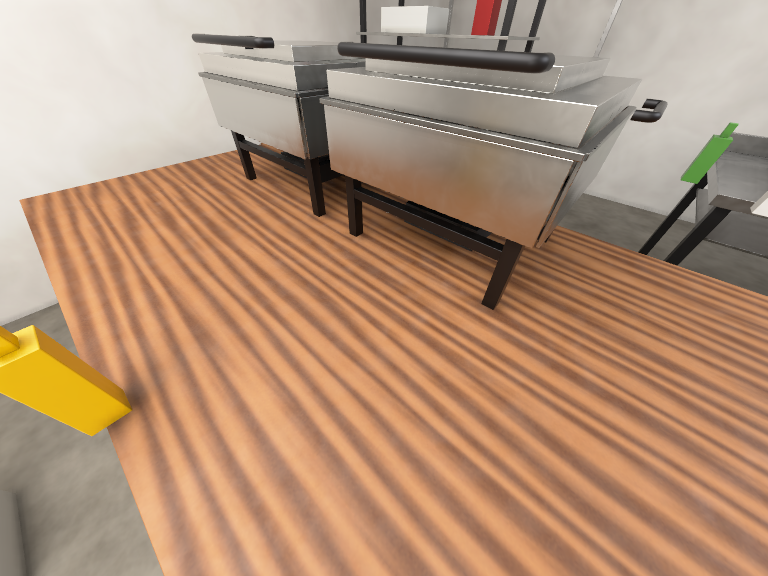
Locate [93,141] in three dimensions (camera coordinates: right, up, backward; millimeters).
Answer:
(-1657, 836, -1535)

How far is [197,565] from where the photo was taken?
0.353 metres

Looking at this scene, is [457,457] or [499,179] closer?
[457,457]

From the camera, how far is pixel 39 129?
1.380 meters

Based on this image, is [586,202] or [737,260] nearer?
[737,260]

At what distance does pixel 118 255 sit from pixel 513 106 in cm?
111.0

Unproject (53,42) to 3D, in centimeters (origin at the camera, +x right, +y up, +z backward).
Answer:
(-159.2, 118.2, -129.6)

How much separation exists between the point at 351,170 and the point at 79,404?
0.704 meters

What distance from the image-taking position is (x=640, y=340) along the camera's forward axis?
2.080 feet

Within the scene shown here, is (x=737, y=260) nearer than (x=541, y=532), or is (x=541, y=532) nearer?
(x=541, y=532)

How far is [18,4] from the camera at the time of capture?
46.80 inches

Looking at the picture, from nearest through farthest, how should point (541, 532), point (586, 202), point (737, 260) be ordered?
point (541, 532) < point (737, 260) < point (586, 202)

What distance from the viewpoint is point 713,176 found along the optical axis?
132.7 cm

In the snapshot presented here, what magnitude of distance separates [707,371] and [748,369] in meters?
0.096

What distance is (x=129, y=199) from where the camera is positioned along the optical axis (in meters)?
1.091

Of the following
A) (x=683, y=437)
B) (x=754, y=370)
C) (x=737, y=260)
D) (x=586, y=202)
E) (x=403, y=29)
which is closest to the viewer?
(x=683, y=437)

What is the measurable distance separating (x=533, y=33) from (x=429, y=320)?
2.187 m

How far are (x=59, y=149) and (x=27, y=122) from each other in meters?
0.139

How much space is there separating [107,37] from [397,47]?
77.12 inches

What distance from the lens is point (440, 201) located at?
592mm

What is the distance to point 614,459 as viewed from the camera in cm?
45.3

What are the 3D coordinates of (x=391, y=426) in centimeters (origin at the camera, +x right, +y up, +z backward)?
(1.3, -24.9, -48.3)

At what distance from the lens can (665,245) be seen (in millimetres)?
2387
